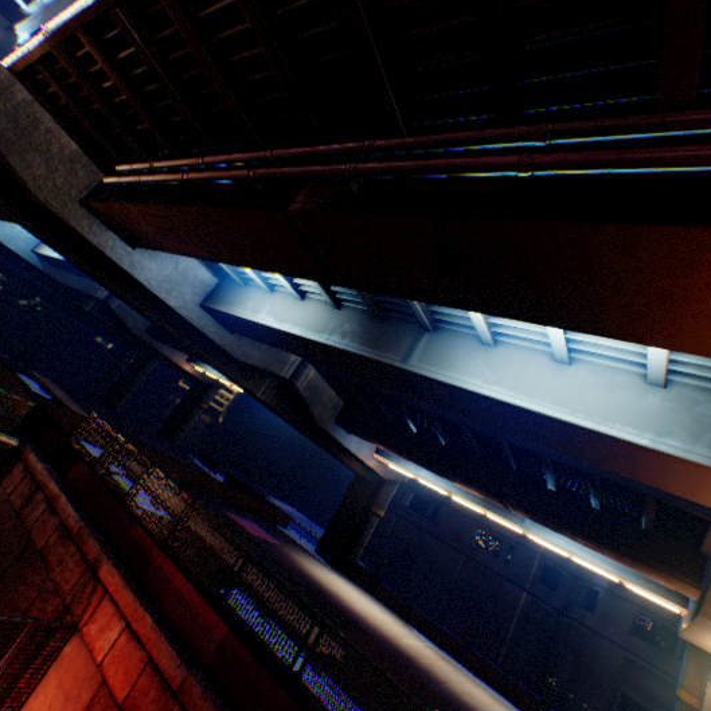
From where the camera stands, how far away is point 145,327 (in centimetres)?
4252

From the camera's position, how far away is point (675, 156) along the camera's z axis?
12.1 feet

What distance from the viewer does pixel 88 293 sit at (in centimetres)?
3819

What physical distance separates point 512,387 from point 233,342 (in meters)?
13.5

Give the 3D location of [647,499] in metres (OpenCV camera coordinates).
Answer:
(9.69, 4.72, 14.17)

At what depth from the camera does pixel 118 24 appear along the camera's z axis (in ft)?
25.7

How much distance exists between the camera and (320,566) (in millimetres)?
28431

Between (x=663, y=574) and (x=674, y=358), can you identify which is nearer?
(x=674, y=358)

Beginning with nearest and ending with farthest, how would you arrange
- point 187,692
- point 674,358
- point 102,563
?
point 674,358 → point 187,692 → point 102,563

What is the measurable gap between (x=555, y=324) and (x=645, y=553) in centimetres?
1467

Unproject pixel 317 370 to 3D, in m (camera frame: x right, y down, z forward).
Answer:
(-2.03, 0.73, 24.09)

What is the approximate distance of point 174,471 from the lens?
27.6 meters

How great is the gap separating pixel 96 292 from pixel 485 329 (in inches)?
1537

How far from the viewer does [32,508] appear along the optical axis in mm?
14569

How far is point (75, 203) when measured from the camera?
13.9 meters

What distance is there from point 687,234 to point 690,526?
1550 centimetres

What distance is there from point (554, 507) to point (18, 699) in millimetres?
17571

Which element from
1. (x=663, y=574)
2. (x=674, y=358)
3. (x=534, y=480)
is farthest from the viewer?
(x=534, y=480)

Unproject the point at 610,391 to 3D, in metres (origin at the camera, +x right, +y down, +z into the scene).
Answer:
(5.14, 0.70, 8.47)

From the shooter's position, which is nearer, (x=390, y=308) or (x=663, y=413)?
(x=663, y=413)

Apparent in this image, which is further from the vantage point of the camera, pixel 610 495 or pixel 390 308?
pixel 610 495

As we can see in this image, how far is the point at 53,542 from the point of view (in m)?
13.2

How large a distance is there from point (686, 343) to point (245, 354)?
17621 millimetres
